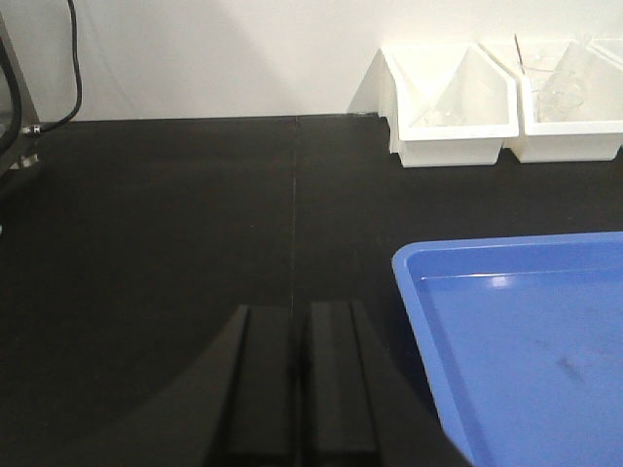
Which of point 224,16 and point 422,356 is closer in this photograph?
point 422,356

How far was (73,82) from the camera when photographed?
79.2cm

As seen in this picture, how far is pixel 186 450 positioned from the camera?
0.063m

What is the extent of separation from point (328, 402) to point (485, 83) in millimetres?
694

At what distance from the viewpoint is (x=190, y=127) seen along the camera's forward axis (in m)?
0.811

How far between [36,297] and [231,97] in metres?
0.462

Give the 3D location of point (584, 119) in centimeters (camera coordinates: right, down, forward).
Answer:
(40.9, -13.6, 69.4)

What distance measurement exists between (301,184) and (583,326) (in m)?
0.363

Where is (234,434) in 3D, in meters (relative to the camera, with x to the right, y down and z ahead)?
(-0.010, 0.034, 0.074)

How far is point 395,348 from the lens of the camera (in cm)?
41.3

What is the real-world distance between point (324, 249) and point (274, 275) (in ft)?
0.221

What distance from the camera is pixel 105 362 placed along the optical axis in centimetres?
41.5

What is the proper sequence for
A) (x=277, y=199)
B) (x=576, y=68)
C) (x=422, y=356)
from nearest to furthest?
(x=422, y=356)
(x=277, y=199)
(x=576, y=68)

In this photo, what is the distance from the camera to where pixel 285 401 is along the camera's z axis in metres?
0.081

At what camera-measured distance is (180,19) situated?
74.3cm

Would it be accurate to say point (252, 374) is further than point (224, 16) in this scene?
No

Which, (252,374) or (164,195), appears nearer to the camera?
(252,374)

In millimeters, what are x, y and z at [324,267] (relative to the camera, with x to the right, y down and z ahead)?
(26, 57, 509)

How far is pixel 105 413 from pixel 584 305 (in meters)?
0.423

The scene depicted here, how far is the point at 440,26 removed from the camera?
76.1 cm

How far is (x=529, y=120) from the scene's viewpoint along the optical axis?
2.038ft

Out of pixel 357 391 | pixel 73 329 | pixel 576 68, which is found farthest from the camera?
pixel 576 68

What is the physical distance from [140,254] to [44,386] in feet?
0.572
